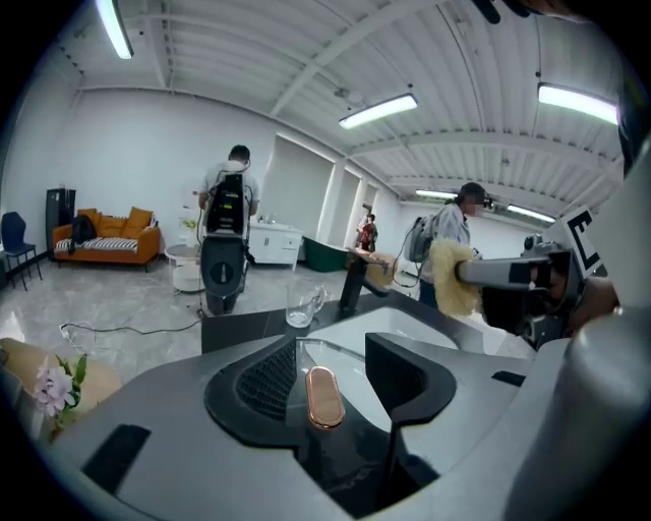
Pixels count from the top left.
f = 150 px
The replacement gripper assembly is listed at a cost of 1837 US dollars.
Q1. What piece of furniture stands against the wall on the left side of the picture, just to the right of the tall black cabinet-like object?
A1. An orange sofa

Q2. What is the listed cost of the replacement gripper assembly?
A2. 1837 US dollars

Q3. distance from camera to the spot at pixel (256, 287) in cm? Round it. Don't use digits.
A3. One hundred ninety-one centimetres.

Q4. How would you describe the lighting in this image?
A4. The room is brightly lit by elongated white ceiling lights.

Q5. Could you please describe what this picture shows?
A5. A wide-angle view shows a bright indoor space with robotic equipment and a grey and black surface in the foreground, while people wearing gear on their backs stand among furniture farther away.

